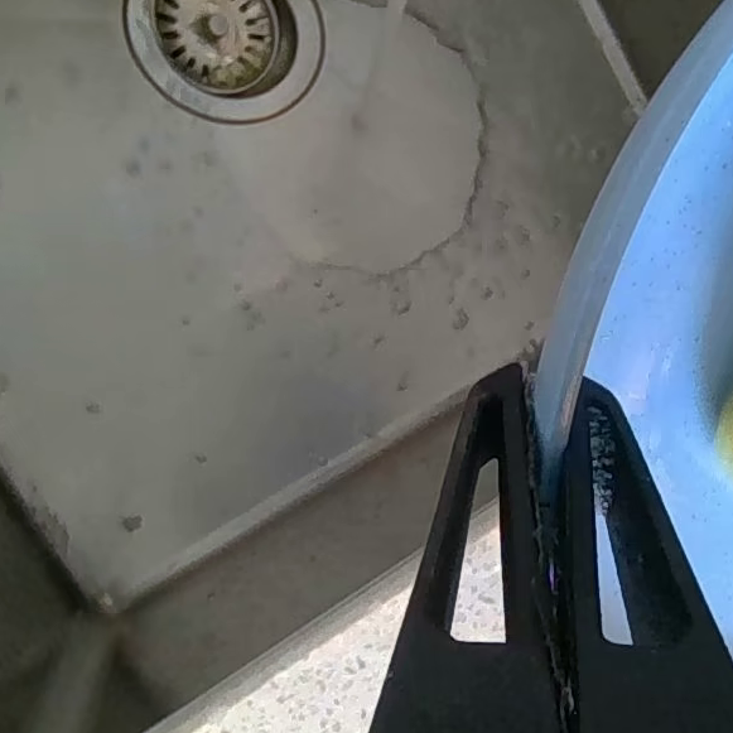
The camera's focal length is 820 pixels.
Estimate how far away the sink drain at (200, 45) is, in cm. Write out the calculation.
Physical size ≈ 11.5 cm
Edges: (130, 45), (323, 45)
Size in pixels = 323 - 130 = 193 px
Depth = focal length × physical size / size in pixels = 820 × 11.5 / 193 = 48.9 cm
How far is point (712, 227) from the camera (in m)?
0.152
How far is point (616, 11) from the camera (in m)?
0.578
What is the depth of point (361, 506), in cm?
47.2
